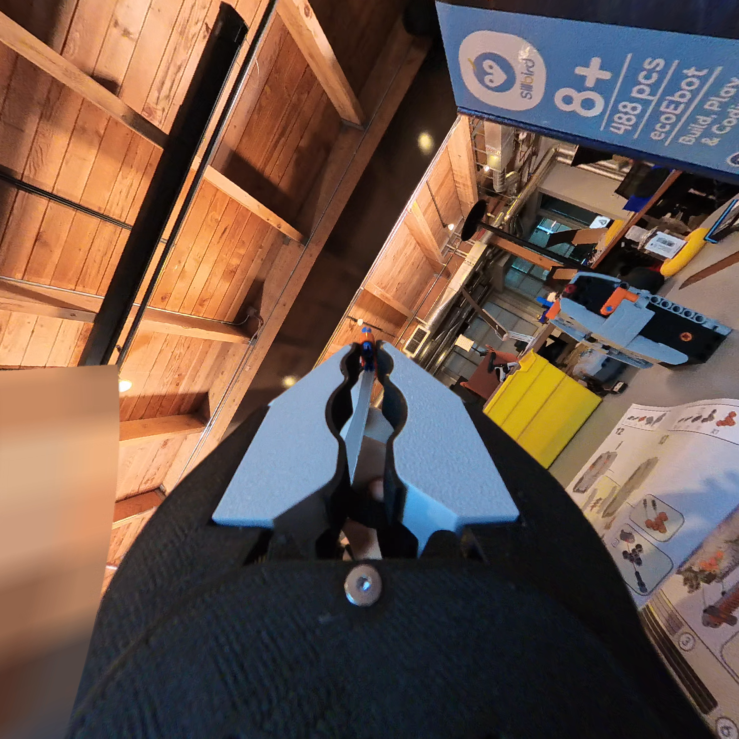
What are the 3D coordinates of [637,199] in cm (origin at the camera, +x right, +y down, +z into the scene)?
(181.4, -115.1, 209.5)

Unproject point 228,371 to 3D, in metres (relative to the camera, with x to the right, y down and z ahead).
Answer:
(-1.670, 0.025, 3.680)

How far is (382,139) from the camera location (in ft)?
10.02

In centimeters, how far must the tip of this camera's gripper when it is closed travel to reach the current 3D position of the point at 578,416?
36.9

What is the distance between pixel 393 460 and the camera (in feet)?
0.25

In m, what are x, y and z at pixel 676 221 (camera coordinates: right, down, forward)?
(3.277, -1.584, 3.310)

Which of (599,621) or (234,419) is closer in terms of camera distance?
(599,621)

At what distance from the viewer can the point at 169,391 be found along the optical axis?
3334 mm

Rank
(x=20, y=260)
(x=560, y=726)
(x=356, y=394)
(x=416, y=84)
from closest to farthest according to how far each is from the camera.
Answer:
(x=560, y=726)
(x=356, y=394)
(x=20, y=260)
(x=416, y=84)

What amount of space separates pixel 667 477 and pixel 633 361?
0.17m

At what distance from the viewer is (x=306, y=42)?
2.31 meters

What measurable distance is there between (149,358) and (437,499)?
3.56 m

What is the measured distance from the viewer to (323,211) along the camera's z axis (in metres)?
3.23

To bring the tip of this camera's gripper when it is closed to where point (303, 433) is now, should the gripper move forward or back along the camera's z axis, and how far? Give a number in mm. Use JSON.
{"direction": "back", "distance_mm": 69}

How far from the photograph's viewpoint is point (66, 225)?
196.1 cm

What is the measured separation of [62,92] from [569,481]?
2785 mm

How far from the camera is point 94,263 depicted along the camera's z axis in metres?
2.18

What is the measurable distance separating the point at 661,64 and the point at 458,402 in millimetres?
143

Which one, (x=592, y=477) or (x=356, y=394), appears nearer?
(x=356, y=394)

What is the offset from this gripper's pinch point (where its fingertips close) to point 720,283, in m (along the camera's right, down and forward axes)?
(0.343, -0.070, 0.149)

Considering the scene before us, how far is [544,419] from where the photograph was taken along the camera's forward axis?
0.41m

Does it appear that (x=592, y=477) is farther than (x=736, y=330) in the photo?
Yes

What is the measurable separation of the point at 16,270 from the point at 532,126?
2.88 meters

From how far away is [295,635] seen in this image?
0.04 m

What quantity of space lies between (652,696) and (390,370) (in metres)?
0.09

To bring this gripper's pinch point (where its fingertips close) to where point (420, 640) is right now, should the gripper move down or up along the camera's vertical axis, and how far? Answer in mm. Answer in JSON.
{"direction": "down", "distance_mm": 52}

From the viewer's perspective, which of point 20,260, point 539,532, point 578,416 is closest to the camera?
point 539,532
